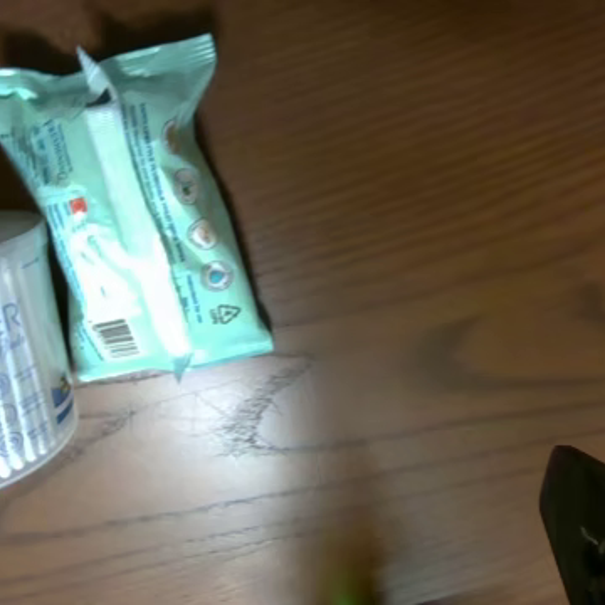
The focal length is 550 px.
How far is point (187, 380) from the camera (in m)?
0.251
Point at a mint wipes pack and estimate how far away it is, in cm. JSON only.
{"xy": [91, 126], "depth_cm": 18.1}
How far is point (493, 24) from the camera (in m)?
0.208
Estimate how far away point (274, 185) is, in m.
0.224
